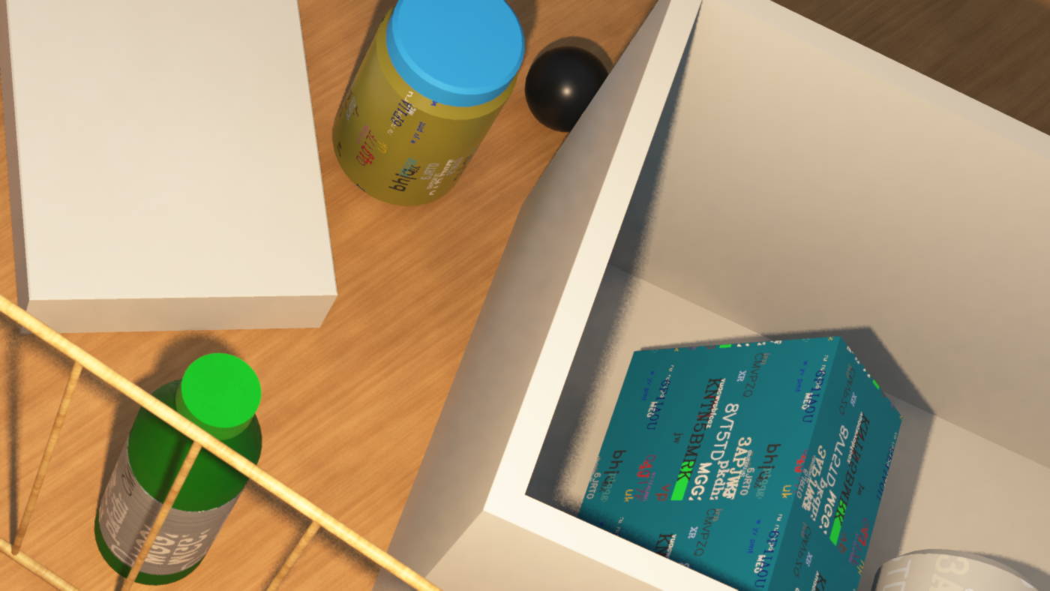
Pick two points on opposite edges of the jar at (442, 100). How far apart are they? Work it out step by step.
Physical size ~ 6.5 cm
Edge pixels: (362, 62), (492, 124)
Size in pixels = sqrt((492 - 362)**2 + (124 - 62)**2) = 144 px
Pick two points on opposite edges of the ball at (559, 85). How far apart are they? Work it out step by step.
Physical size ~ 4.1 cm
Edge pixels: (537, 119), (584, 49)
Size in pixels = sqrt((584 - 537)**2 + (119 - 49)**2) = 84 px
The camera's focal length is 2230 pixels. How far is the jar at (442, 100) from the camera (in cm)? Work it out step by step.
Depth = focal length * physical size / size in pixels = 2230 * 6.5 / 144 = 100.7 cm
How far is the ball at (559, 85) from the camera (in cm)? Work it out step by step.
Depth = focal length * physical size / size in pixels = 2230 * 4.1 / 84 = 108.8 cm
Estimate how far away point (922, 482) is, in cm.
109.2
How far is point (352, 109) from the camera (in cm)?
103.3
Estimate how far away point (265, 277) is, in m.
0.99
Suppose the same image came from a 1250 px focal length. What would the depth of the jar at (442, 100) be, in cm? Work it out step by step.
Depth = focal length * physical size / size in pixels = 1250 * 6.5 / 144 = 56.4 cm
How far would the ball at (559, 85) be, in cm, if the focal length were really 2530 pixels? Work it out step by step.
Depth = focal length * physical size / size in pixels = 2530 * 4.1 / 84 = 123.5 cm
